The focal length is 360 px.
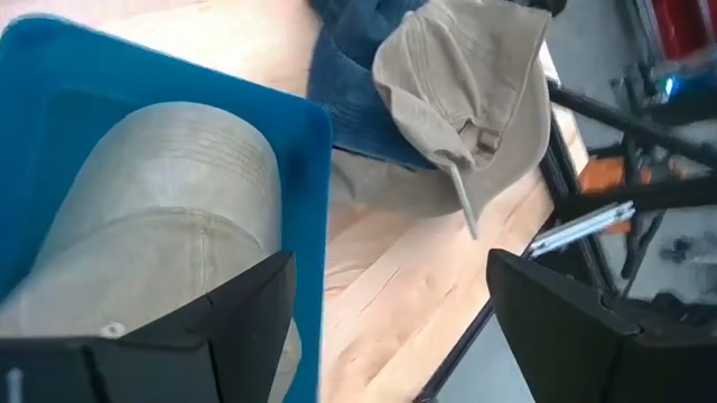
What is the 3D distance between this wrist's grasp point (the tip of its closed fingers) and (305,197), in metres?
0.189

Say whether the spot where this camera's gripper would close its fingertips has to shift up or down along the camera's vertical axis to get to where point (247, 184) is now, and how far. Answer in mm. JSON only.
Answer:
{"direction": "up", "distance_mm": 32}

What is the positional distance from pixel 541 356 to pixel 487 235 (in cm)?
43.8

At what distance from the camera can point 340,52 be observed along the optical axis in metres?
0.338

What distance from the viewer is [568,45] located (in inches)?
113.65

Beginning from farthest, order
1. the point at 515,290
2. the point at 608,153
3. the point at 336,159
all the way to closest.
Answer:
the point at 608,153, the point at 336,159, the point at 515,290

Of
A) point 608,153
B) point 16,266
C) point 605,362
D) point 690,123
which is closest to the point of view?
point 605,362

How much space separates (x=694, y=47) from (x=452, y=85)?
4.290 m

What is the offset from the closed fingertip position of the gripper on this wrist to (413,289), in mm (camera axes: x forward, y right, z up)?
(295, 48, -75)

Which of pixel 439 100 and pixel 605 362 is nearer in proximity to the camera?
pixel 605 362

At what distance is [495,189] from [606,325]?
1.114 ft

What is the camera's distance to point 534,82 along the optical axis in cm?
34.3

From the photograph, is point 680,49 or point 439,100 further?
point 680,49

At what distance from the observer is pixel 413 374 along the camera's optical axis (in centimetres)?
39.1

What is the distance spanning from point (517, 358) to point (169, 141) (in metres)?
0.213

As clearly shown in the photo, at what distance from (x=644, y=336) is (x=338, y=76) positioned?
313 millimetres

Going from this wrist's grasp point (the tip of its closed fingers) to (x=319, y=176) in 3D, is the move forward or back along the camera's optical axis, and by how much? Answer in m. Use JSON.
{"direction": "forward", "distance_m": 0.169}

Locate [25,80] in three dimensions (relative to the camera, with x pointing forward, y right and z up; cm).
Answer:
(19.6, -18.3, 6.8)

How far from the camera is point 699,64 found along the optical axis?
3192 millimetres

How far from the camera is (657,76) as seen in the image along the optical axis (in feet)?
11.238

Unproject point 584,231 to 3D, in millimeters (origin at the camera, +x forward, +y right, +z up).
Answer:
(552, 342, -41)

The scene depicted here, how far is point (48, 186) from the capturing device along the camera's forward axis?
22.7cm

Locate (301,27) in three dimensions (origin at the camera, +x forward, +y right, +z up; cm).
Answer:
(35.8, -5.9, 17.6)

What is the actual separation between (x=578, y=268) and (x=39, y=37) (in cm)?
73.3

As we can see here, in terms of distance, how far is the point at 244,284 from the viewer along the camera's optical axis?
8.0cm

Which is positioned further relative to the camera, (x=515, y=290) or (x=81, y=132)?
(x=81, y=132)

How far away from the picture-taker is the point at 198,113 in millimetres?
232
